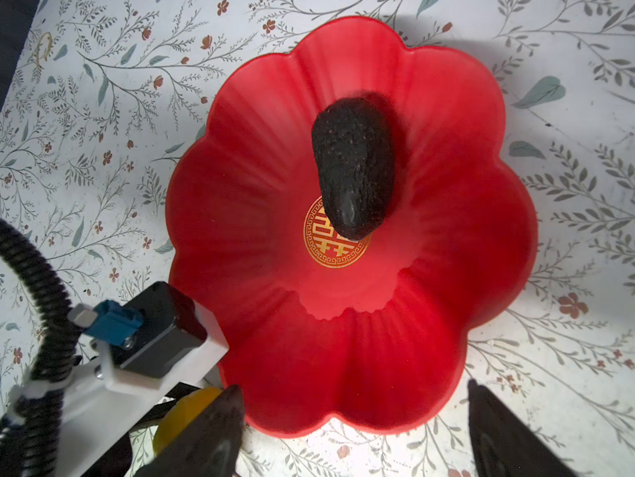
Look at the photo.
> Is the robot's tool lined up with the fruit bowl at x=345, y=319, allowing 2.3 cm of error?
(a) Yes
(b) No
b
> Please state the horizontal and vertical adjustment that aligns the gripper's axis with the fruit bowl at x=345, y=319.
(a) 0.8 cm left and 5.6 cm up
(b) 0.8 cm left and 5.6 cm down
b
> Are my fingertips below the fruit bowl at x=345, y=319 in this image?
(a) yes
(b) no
a
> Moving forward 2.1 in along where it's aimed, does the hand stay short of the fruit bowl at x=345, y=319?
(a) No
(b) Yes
b
